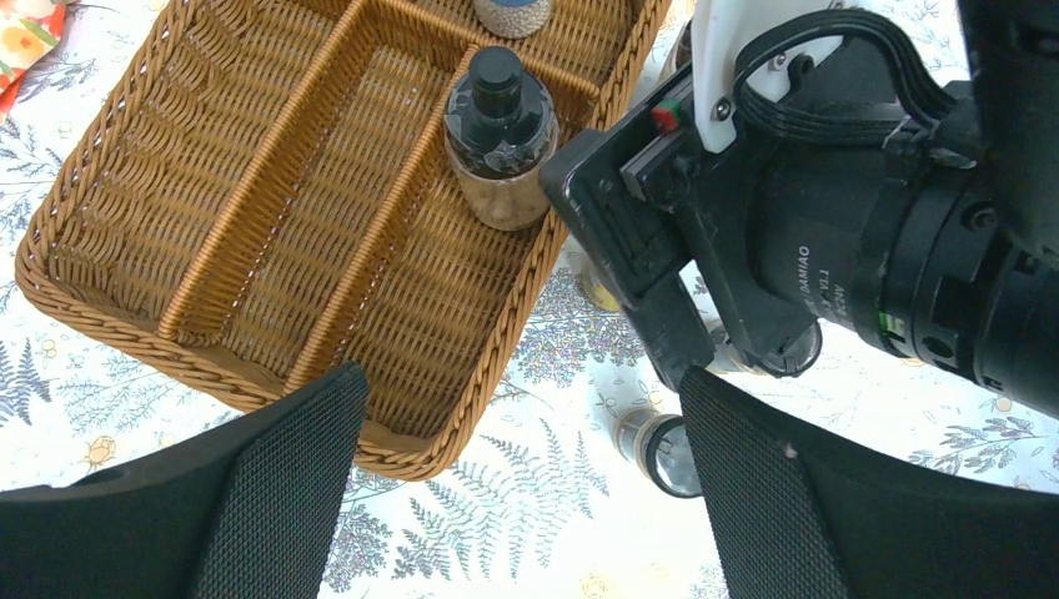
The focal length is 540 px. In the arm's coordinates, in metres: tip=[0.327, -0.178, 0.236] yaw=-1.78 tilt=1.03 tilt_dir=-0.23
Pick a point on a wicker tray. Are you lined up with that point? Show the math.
Wicker tray: pixel (259, 243)
Spot straight below the gripper: (516, 381)
Gap right in the picture ≈ -0.177 m
Gap up in the picture ≈ 0.090 m
Picture right, in the arm's axes = (cos(yaw), sin(yaw)) = (cos(-1.78), sin(-1.78)) = (-0.208, -0.978)
Picture up, in the arm's axes = (-sin(yaw), cos(yaw)) = (0.978, -0.208)
Move = gap right × picture right + gap up × picture up = -0.177 × (-0.208, -0.978) + 0.090 × (0.978, -0.208) = (0.125, 0.154) m
Goal = tip + move = (0.327, -0.178) + (0.125, 0.154) = (0.452, -0.024) m
Distance to move = √(0.125² + 0.154²) = 0.198 m
Lined up (within 0.02 m)? 0.198 ≥ 0.02, so no
